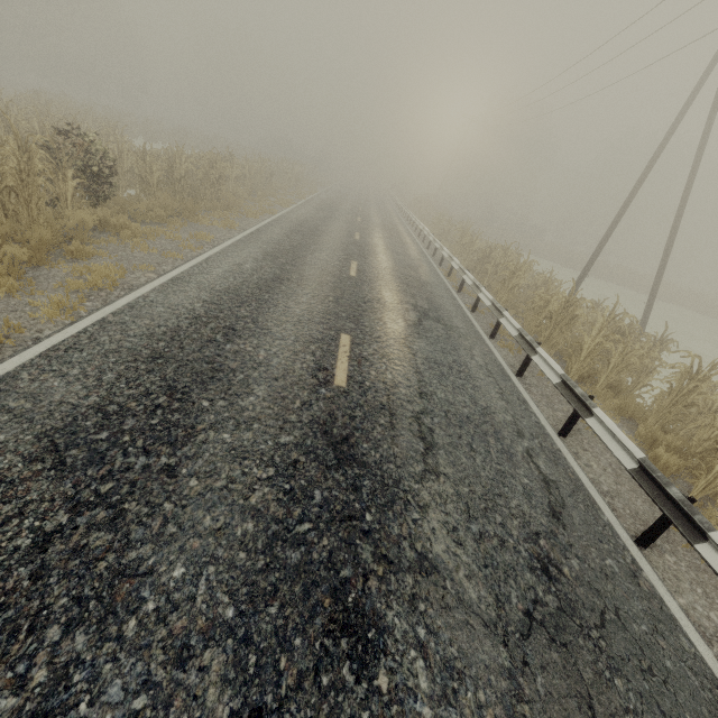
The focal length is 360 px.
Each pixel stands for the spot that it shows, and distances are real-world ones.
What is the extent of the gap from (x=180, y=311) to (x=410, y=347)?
4.15m

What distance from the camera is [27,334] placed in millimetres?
4629

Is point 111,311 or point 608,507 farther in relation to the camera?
point 111,311

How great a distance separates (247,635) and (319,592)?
0.55 m

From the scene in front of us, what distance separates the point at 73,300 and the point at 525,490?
7155 millimetres

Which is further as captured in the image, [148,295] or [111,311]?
[148,295]

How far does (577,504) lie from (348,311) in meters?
5.25

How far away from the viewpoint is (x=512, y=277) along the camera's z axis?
11664 millimetres

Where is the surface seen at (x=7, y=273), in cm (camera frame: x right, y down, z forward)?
(-563, -137, 575)

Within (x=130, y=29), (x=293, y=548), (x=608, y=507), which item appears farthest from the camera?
(x=130, y=29)

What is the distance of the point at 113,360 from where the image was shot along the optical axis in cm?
437

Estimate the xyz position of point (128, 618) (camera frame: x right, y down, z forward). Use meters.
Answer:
(-1.43, 1.61, 2.23)

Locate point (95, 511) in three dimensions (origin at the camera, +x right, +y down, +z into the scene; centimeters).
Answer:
(-201, 116, 275)

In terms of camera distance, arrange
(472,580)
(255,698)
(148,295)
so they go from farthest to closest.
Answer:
(148,295), (472,580), (255,698)

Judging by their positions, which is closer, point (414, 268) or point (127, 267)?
point (127, 267)

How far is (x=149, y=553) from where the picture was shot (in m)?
2.58

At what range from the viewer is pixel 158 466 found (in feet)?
10.6

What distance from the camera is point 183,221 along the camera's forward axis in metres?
11.4

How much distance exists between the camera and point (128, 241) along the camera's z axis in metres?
8.48

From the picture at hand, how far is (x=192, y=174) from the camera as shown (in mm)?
15438

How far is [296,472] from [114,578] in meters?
1.58
